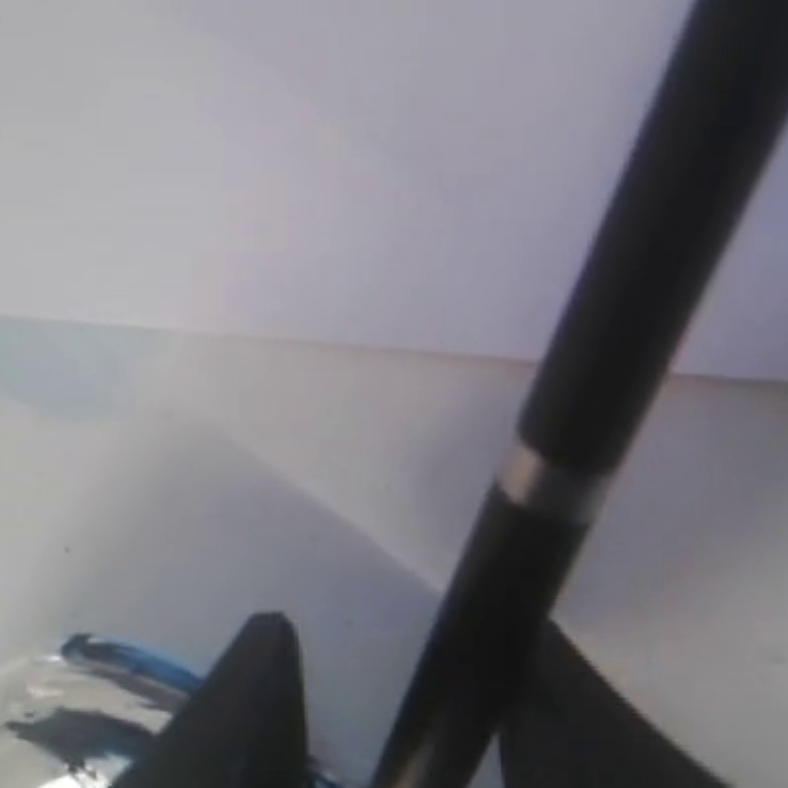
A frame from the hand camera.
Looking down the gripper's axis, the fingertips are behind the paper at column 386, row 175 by 2.7 cm.
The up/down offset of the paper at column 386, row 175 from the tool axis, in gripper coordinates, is 6.1 cm up.
